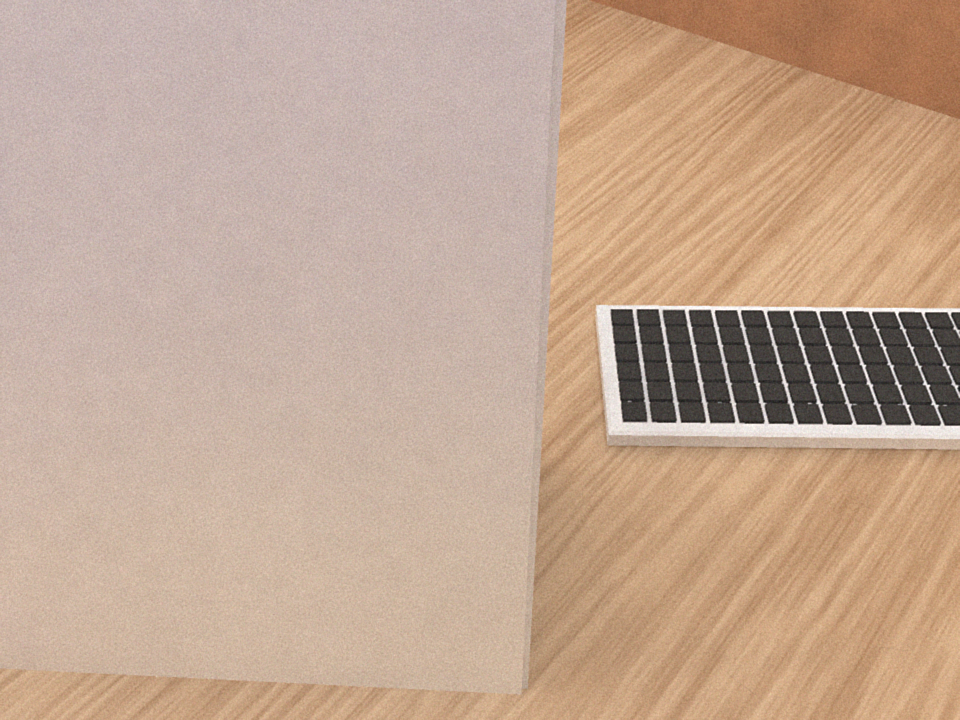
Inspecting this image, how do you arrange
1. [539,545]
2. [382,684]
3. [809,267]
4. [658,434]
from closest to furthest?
[382,684]
[539,545]
[658,434]
[809,267]

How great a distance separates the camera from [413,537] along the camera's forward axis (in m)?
0.468

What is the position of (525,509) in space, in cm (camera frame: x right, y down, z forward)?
(2.0, 6.4, 45.0)

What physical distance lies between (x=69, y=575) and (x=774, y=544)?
395mm

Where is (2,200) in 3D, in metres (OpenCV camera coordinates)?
(-0.161, -0.054, 0.353)

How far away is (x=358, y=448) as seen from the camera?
16.88 inches

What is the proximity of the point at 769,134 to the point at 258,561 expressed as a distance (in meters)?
0.680

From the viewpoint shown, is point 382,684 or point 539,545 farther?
point 539,545

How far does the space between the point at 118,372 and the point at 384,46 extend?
7.04 inches

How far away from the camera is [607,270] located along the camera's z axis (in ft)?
2.694

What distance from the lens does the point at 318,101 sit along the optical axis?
320 millimetres

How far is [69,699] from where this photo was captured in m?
0.554

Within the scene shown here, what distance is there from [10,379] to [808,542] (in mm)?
452

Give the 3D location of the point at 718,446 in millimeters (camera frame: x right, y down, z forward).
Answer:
(156, 57, 682)

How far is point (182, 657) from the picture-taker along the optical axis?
0.549 m

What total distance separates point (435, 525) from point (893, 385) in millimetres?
387

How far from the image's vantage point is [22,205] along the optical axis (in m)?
0.354

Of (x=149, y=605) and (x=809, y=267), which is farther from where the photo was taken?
(x=809, y=267)

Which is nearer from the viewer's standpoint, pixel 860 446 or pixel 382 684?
pixel 382 684

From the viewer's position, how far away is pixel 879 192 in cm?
89.9

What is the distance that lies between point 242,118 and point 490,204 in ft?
0.272

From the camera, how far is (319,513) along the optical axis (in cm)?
46.0

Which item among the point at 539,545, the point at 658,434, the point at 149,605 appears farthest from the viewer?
the point at 658,434
